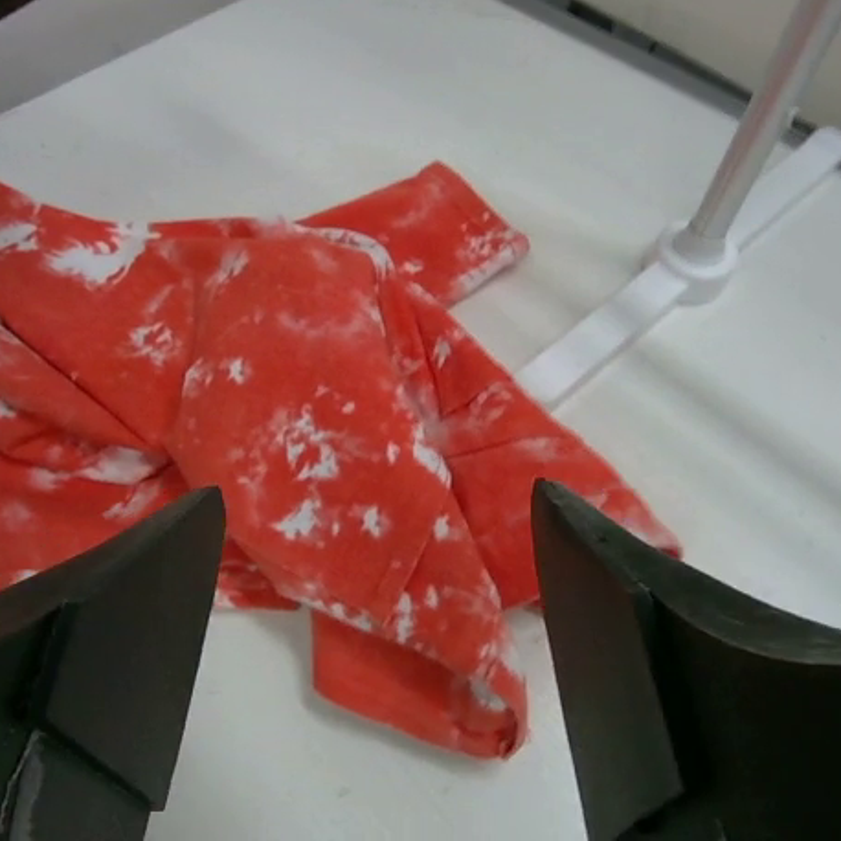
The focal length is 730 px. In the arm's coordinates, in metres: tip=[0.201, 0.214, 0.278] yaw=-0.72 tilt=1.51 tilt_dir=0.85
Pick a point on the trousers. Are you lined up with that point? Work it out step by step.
Trousers: at (289, 401)
Spot straight below the gripper: (410, 754)
Gap right in the picture ~ -0.056 m
Gap up in the picture ~ 0.150 m
Picture right, in the arm's axes = (cos(yaw), sin(yaw)) = (cos(-0.72), sin(-0.72)) = (0.752, -0.659)
Picture up, in the arm's axes = (-sin(yaw), cos(yaw)) = (0.659, 0.752)
Move = gap right * picture right + gap up * picture up = -0.056 * (0.752, -0.659) + 0.150 * (0.659, 0.752) = (0.057, 0.150) m
Target = tip + move = (0.201, 0.214) + (0.057, 0.150) = (0.258, 0.364) m
Length of the move = sqrt(0.057**2 + 0.150**2) = 0.160 m
Lined up (within 0.02 m)? 0.160 >= 0.02, so no
